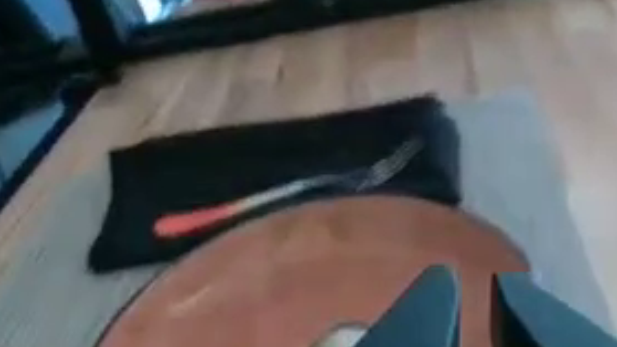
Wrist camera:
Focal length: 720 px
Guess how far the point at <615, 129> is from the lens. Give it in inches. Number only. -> 17.2
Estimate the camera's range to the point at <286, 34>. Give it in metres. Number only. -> 0.753
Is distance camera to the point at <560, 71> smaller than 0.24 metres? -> no
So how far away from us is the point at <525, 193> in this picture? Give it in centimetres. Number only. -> 40.4
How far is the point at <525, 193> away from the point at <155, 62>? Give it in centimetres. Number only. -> 47.3
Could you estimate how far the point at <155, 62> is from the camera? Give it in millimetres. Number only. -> 765
